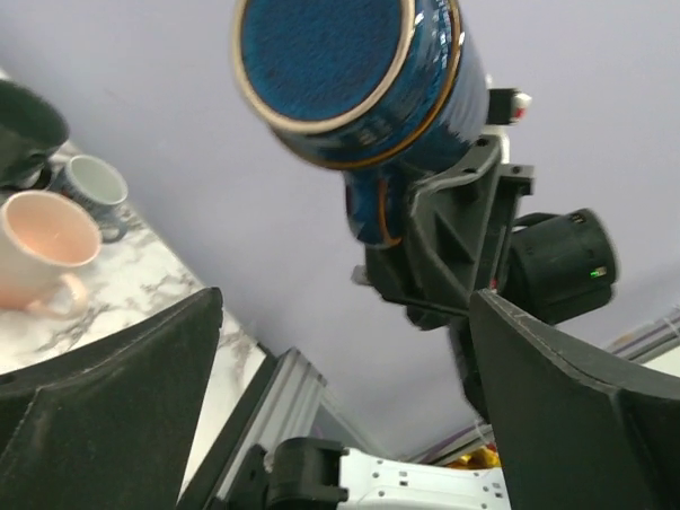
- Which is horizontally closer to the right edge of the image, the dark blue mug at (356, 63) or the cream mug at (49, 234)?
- the dark blue mug
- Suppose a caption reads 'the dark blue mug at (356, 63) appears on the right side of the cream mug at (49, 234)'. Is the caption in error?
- no
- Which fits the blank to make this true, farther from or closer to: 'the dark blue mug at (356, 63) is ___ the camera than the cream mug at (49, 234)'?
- closer to
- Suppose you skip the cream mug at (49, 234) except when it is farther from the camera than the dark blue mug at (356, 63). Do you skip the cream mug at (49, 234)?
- no
